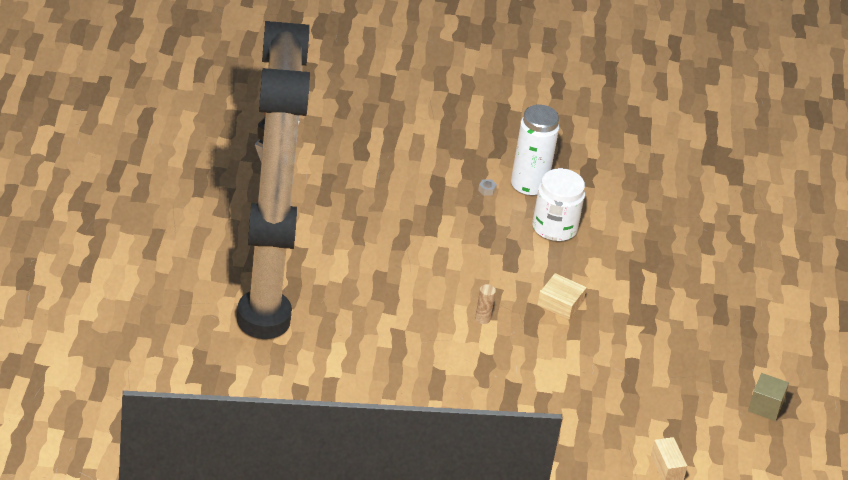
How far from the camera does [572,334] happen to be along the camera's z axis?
397.1 centimetres

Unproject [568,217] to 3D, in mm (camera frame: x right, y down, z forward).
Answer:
(233, -36, 4091)

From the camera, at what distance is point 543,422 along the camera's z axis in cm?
317.2

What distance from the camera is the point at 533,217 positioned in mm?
4138

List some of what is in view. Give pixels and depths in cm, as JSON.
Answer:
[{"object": "nut", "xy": [490, 187], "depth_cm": 420.9}, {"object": "cylinder", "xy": [485, 304], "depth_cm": 393.8}]

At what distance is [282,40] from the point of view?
3.84 metres

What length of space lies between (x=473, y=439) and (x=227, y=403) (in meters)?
0.31

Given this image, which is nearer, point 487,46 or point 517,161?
point 517,161

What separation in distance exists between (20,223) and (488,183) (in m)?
0.77

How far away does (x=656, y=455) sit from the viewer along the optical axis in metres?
3.77

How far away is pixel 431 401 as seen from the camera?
382.8 centimetres

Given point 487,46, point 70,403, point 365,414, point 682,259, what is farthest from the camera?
point 487,46

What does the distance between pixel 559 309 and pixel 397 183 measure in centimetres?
38.5

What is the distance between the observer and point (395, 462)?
3.21 meters

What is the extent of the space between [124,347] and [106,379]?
7.3 centimetres

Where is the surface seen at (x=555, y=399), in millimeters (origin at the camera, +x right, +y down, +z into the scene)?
(200, 243, 3860)

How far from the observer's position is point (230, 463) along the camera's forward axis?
320.4cm

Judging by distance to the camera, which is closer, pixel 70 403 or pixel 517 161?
pixel 70 403
